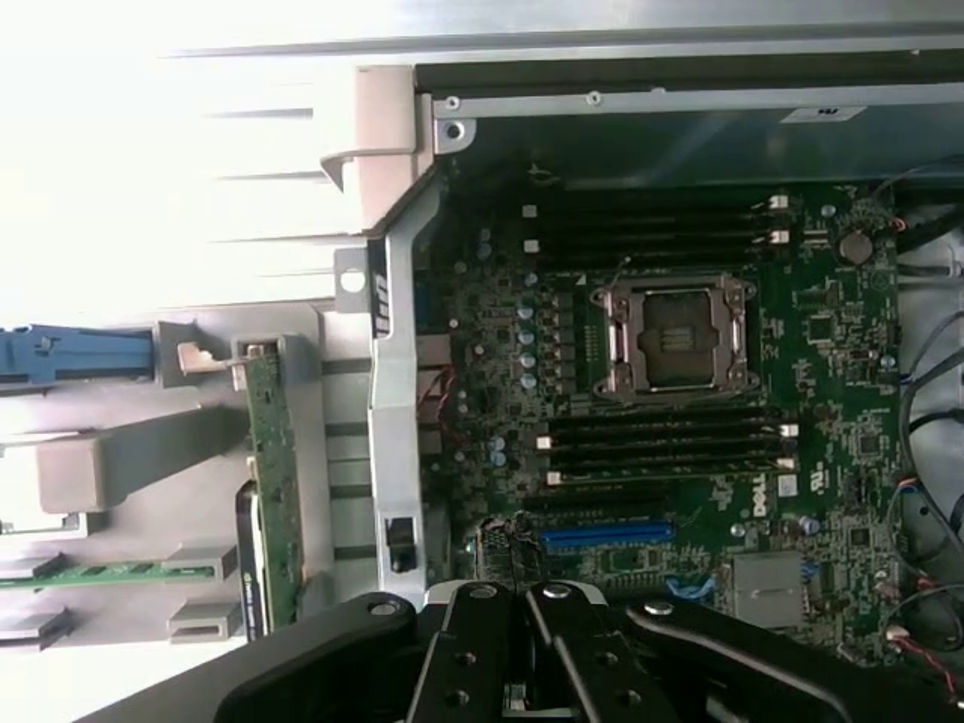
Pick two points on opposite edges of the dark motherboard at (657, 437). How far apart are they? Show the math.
Actual size ≈ 24.2 cm
Edge pixels: (657, 192), (657, 588)
Apparent size = 588 − 192 = 396 px
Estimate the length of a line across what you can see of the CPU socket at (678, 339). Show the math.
Actual size ≈ 8.3 cm
Edge pixels: (609, 342), (744, 338)
Apparent size = √((744 − 609)² + (342 − 338)²) = 135 px
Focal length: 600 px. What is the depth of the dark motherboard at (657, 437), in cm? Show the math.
Distance from the camera = focal length × actual size ÷ apparent size = 600 × 24.2 ÷ 396 = 36.7 cm
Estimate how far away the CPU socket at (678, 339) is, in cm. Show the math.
Distance from the camera = focal length × actual size ÷ apparent size = 600 × 8.3 ÷ 135 = 36.9 cm
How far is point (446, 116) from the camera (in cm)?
20.6
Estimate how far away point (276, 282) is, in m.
0.371
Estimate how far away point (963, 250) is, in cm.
38.2
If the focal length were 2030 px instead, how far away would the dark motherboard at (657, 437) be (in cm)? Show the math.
Distance from the camera = focal length × actual size ÷ apparent size = 2030 × 24.2 ÷ 396 = 124.1 cm
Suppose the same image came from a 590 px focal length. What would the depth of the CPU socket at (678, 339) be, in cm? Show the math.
Distance from the camera = focal length × actual size ÷ apparent size = 590 × 8.3 ÷ 135 = 36.3 cm
